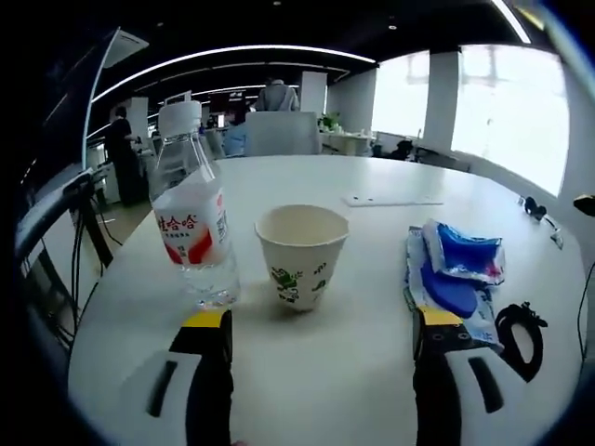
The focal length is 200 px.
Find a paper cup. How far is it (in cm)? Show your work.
Location: (302, 237)
Edges: (277, 293), (310, 206)
Span in the image = √((310 − 277)² + (293 − 206)²) = 93 px
Physical span ≈ 8.4 cm
Depth = focal length × physical span / span in the image = 200 × 8.4 / 93 = 18.1 cm
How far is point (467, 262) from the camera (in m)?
0.209
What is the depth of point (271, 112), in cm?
100.1
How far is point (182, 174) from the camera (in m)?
0.103
